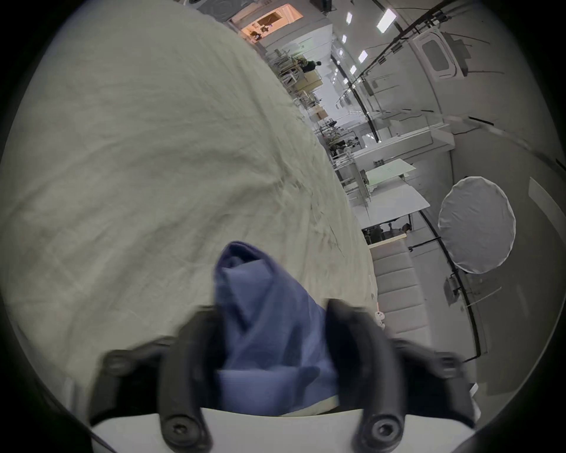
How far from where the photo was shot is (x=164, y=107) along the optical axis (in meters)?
0.099

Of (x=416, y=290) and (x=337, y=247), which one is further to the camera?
(x=416, y=290)

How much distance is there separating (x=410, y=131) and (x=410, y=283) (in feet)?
24.085

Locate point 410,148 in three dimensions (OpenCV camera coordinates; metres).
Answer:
(4.686, -2.893, 4.554)

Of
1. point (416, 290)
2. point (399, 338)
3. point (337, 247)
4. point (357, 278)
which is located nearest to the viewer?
point (337, 247)

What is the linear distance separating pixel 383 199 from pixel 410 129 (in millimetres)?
4879

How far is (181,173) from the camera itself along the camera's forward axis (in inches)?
4.26

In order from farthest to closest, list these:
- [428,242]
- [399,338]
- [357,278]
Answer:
[428,242] > [399,338] > [357,278]

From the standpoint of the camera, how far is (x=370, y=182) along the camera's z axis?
3.715 m

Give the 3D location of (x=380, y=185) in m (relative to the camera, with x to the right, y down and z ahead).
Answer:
(2.556, -1.106, 3.843)

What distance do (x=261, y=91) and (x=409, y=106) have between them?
9.139m

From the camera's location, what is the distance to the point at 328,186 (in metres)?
0.600

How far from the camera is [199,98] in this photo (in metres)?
0.142

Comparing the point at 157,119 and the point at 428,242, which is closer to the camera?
the point at 157,119

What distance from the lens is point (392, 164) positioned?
3871 mm

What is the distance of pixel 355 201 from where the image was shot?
3.847m

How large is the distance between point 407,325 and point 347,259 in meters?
0.842

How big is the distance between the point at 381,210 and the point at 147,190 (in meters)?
3.605

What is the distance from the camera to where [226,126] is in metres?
0.174

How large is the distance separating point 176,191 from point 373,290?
1.086 m

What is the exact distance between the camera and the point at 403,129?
5141 mm

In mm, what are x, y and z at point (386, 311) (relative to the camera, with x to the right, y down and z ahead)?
(705, 579, 919)

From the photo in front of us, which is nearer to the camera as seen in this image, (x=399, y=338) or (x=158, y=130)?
(x=158, y=130)
